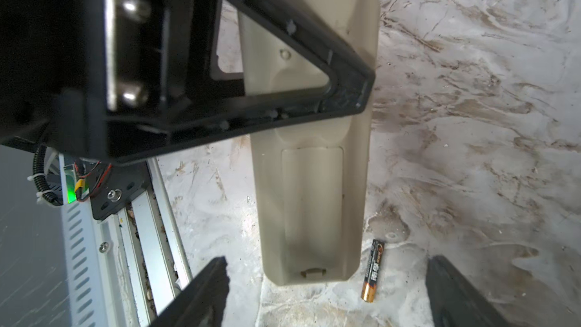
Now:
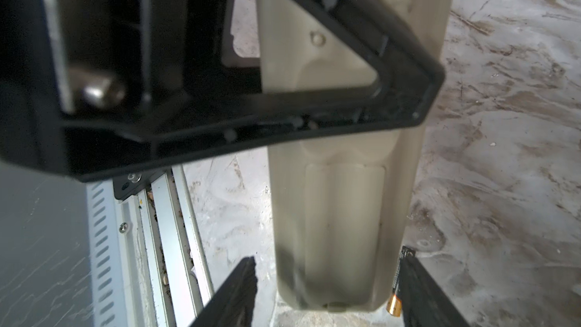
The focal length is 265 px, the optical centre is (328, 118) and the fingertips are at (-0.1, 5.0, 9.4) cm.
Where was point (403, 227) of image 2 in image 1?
[362, 210]
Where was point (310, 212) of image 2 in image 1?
[287, 188]
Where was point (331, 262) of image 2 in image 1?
[306, 230]
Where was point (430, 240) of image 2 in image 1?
[397, 232]
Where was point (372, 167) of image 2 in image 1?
[332, 148]
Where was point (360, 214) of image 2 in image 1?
[327, 188]
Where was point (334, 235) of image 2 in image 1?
[307, 207]
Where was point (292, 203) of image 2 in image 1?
[272, 183]
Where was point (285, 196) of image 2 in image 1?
[266, 179]
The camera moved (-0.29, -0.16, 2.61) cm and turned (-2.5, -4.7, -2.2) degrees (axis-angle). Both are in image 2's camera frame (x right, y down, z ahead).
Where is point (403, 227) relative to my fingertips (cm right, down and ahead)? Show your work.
In image 1: (362, 210)
Lens distortion: small
Without the rotation = (362, 210) rotated by (2.5, 4.7, 2.2) degrees = (380, 200)
Disparity in y = 200 - 227 = -27 px
Pixels from centre = 200 - 118 = 82 px
Depth = (focal length * move down - pixels from centre * move ahead) / disparity = (265 * (-0.16) - 82 * 2.61) / (-27) = (-42.4 - 214.02) / (-27) = -256.42 / (-27) = 9.5 cm
Right of the camera: about 2.7 cm
Down from the camera: about 3.6 cm
Offset = (right, down, depth) - fingertips = (2.7, 3.6, 9.5) - (-0.1, 5.0, 9.4) = (2.8, -1.4, 0.1) cm
Would the fingertips close on that exact spot? maybe
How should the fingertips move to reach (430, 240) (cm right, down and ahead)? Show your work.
In image 1: (397, 232)
Lens distortion: small
Without the rotation = (397, 232) rotated by (2.5, 4.7, 2.2) degrees = (415, 224)
Disparity in y = 224 - 240 = -16 px
Pixels from centre = 224 - 118 = 106 px
Depth = (focal length * move down - pixels from centre * move ahead) / disparity = (265 * (-0.16) - 106 * 2.61) / (-16) = (-42.4 - 276.66) / (-16) = -319.06 / (-16) = 19.9 cm
Right of the camera: about 7.7 cm
Down from the camera: about 8.6 cm
Offset = (right, down, depth) - fingertips = (7.7, 8.6, 19.9) - (-0.1, 5.0, 9.4) = (7.8, 3.6, 10.5) cm
Would the fingertips close on that exact spot? no
